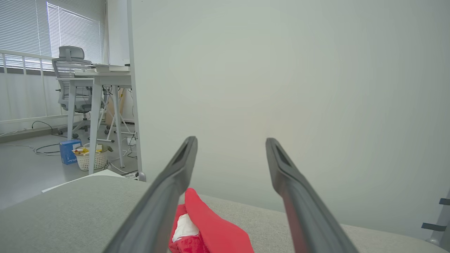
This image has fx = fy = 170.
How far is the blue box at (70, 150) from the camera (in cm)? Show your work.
True span: about 21.3 cm
Endpoints: (69, 140), (73, 163)
Span in the image = sqrt((73 - 69)^2 + (163 - 140)^2) = 23 px
Distance from the camera = focal length * true span / span in the image = 170 * 21.3 / 23 = 157.4 cm
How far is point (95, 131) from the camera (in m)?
1.177
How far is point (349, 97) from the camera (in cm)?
51.2
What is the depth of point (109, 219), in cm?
38.8
